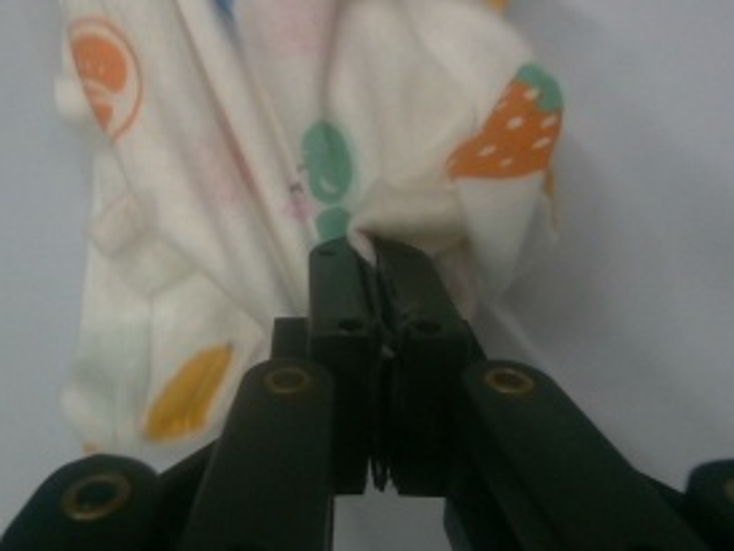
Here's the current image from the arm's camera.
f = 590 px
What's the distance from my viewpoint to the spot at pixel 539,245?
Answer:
5.0 in.
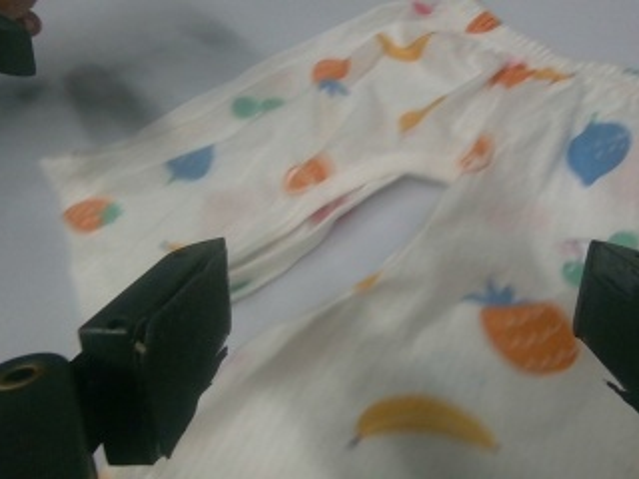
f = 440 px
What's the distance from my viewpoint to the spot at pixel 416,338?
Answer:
6.3 in.
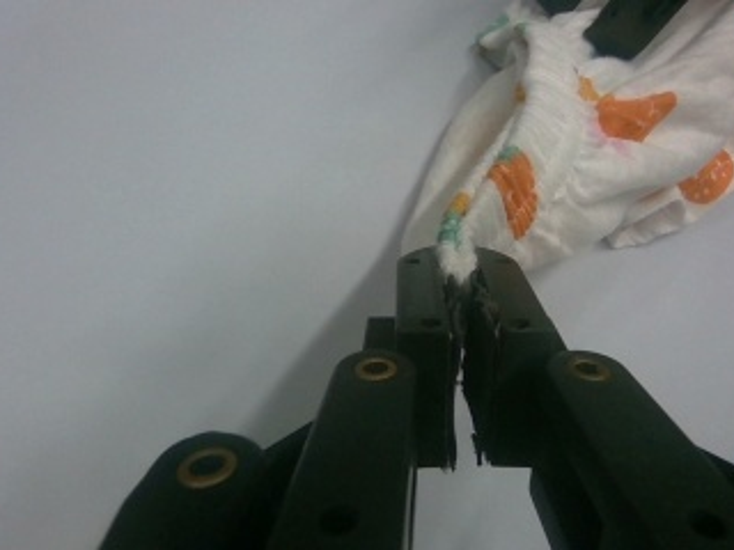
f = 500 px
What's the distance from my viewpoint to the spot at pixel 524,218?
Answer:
4.8 in.
